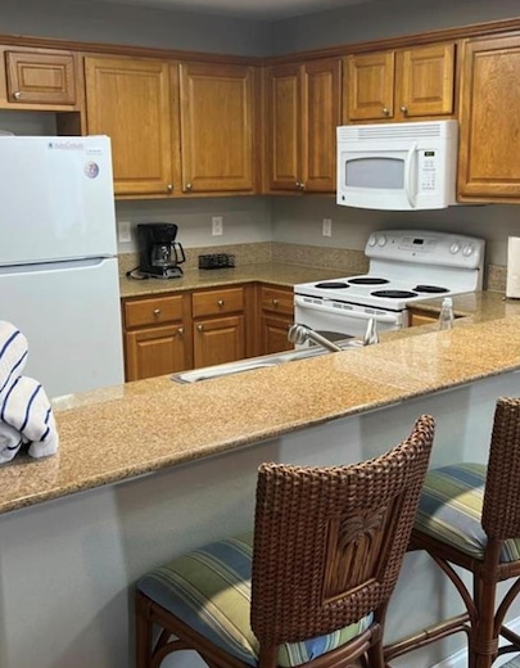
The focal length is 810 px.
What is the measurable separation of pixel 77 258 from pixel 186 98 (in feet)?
4.40

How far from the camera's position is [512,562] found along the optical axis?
1.77 m

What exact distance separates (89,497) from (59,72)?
3.17 metres

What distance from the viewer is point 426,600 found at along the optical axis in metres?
2.26

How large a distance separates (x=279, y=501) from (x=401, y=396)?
631mm

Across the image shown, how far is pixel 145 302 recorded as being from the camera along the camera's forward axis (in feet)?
14.3

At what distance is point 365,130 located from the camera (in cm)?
423

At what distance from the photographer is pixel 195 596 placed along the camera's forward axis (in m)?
1.51

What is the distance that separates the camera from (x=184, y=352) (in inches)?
179

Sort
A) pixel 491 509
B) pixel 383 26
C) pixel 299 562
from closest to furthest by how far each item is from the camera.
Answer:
pixel 299 562 → pixel 491 509 → pixel 383 26

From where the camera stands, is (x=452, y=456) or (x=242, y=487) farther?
(x=452, y=456)

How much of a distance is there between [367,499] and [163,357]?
320 cm

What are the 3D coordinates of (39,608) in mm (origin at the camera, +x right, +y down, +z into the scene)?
(-412, 511, 1527)

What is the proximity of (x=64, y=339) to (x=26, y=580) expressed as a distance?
2.41 meters

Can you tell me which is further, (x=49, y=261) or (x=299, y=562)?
(x=49, y=261)

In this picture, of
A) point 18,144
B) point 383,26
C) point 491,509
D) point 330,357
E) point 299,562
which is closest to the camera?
point 299,562

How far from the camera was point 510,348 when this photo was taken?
225 centimetres

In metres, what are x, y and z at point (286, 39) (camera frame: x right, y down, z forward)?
(0.17, -1.87, 5.11)

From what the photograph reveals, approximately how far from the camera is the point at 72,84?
4216 millimetres

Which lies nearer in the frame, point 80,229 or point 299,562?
point 299,562

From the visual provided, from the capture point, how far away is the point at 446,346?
232cm

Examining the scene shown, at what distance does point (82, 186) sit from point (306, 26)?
2.00 meters

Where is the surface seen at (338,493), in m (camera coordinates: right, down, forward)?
(0.13, 0.26, 1.30)
